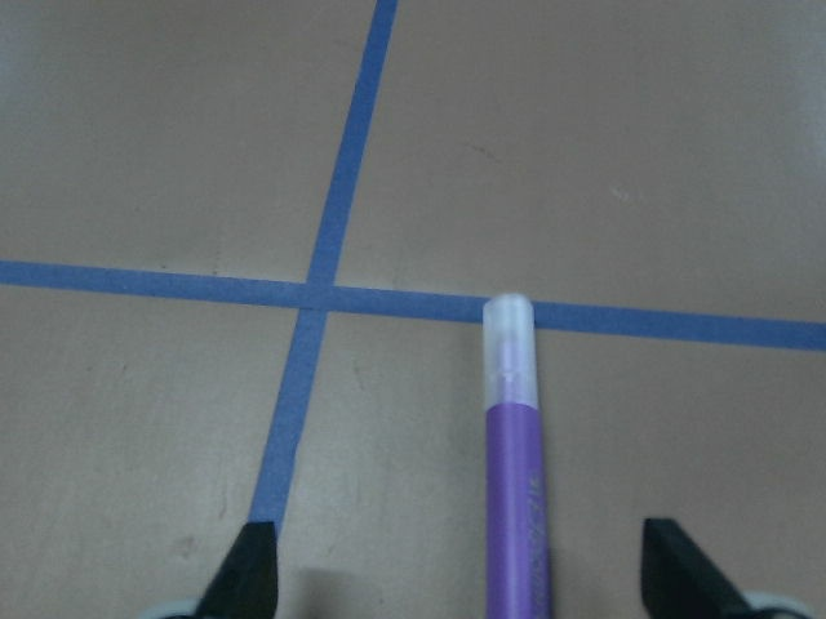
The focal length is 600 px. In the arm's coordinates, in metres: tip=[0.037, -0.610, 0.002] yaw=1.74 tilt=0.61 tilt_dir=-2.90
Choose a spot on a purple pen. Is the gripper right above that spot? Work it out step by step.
Purple pen: pixel (518, 529)
Going straight down, the gripper lands at: (462, 528)
Offset right in the image ≈ 0.014 m
Offset up in the image ≈ -0.002 m
Image right, in the arm's axes = (cos(yaw), sin(yaw)) = (cos(1.74), sin(1.74)) = (-0.168, 0.986)
Image up, in the arm's axes = (-sin(yaw), cos(yaw)) = (-0.986, -0.168)
Move = offset right × image right + offset up × image up = 0.014 × (-0.168, 0.986) + (-0.002) × (-0.986, -0.168) = (0.000, 0.014) m
New position = tip + move = (0.037, -0.610) + (0.000, 0.014) = (0.037, -0.596) m
Distance to move = √(0.000² + 0.014²) = 0.014 m
Lined up (within 0.02 m)? 0.014 < 0.02, so yes
